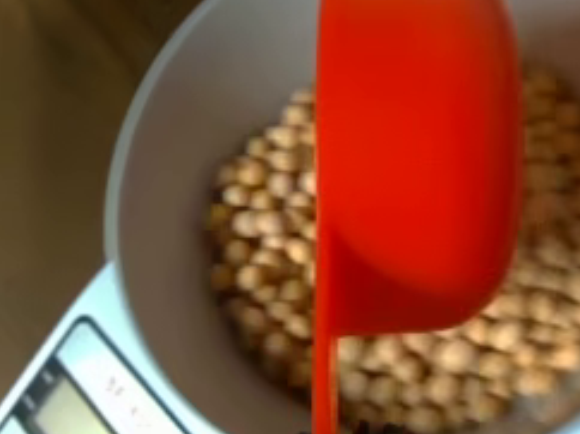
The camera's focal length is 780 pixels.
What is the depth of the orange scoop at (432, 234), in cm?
11.1
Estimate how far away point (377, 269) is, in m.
0.106
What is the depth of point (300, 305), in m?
0.177
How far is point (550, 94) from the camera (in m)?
0.181
